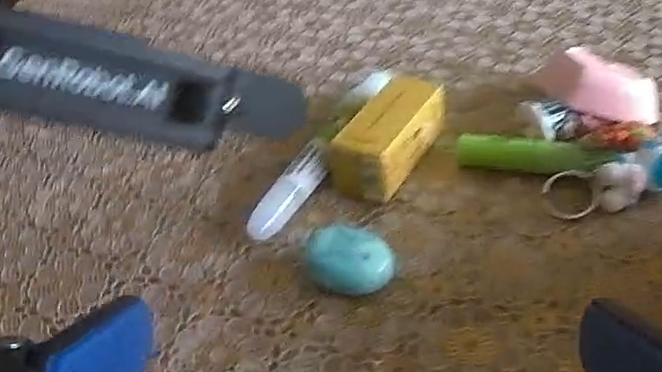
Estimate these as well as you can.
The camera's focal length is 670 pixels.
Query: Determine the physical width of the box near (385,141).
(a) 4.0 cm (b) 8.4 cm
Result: a
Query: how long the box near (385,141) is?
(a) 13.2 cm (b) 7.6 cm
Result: b
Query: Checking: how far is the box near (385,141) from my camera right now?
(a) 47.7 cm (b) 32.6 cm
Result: b
